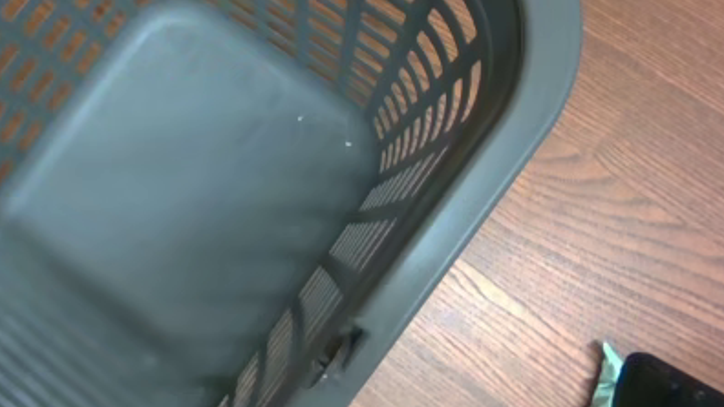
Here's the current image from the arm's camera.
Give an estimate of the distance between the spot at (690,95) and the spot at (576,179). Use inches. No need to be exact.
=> 4 inches.
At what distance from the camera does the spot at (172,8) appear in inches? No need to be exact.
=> 18 inches.
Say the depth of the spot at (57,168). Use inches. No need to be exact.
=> 17 inches.
